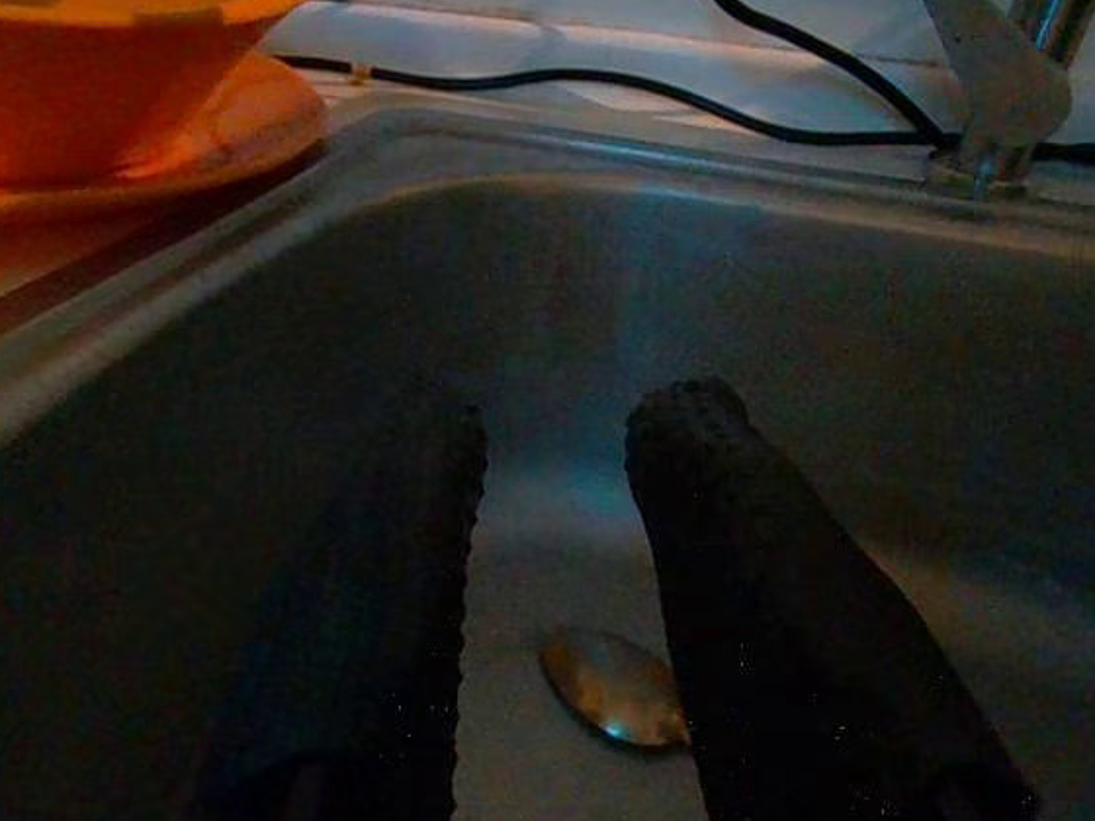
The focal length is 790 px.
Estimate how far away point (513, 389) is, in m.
0.35
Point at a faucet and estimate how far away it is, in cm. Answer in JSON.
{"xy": [998, 65], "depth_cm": 27.1}
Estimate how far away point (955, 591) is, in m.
0.33
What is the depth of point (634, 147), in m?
0.34
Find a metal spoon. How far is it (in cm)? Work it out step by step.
Location: (614, 691)
Edge pixels: (594, 731), (638, 644)
Apparent size = √((638 − 594)² + (731 − 644)²) = 97 px
Physical size ≈ 3.9 cm
Distance = focal length × physical size ÷ apparent size = 790 × 3.9 ÷ 97 = 31.8 cm
